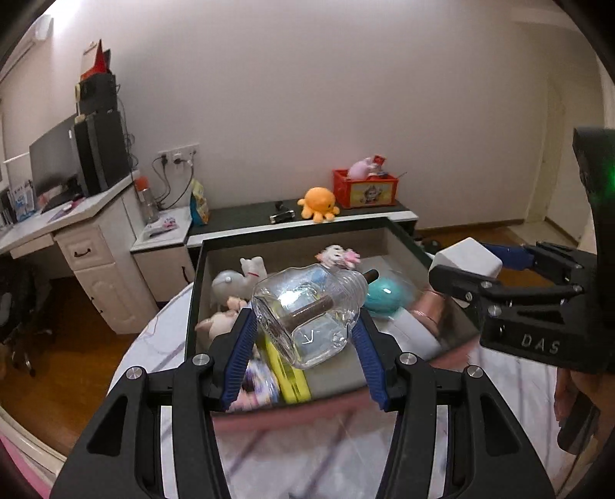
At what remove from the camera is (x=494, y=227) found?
1933 millimetres

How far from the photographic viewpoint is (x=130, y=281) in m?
0.878

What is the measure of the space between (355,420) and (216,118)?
1286 millimetres

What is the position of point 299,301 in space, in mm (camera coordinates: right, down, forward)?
(-1, 25, 118)

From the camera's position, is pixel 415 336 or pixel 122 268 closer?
pixel 415 336

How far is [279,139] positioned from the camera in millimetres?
1155

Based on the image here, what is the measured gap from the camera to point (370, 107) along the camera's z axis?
3.742ft

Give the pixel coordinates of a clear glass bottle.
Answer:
(308,311)

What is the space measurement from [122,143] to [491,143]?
8.679 ft

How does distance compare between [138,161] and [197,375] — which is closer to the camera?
[197,375]

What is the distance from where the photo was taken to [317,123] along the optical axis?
1.146 meters

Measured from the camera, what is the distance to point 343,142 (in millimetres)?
1237

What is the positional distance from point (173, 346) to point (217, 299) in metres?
0.078

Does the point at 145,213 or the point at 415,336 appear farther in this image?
the point at 145,213

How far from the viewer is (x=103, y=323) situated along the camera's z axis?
1.031 m

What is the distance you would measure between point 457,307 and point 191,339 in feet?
0.883

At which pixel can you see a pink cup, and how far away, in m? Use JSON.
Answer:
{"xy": [432, 305], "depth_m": 0.216}

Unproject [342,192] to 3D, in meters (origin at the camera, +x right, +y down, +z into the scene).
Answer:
(0.222, -0.326, 1.247)

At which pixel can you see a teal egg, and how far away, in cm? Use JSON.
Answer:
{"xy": [386, 298], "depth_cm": 25.0}

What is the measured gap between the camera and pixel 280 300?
11.9 cm
